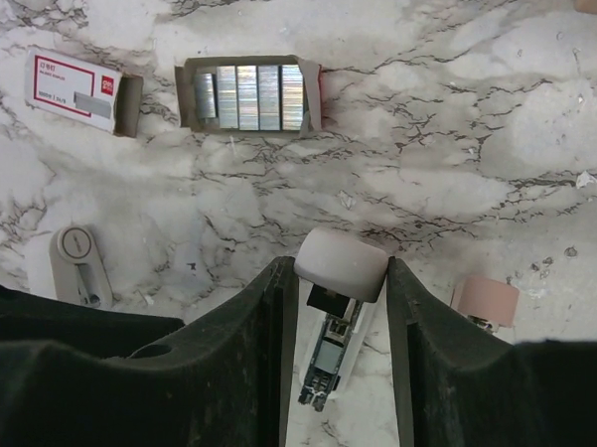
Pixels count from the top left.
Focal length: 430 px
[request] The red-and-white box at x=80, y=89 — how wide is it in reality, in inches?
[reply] ~1.4 inches
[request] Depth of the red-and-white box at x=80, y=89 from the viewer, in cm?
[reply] ~25.5 centimetres
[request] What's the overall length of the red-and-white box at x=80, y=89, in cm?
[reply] ~7.3 centimetres
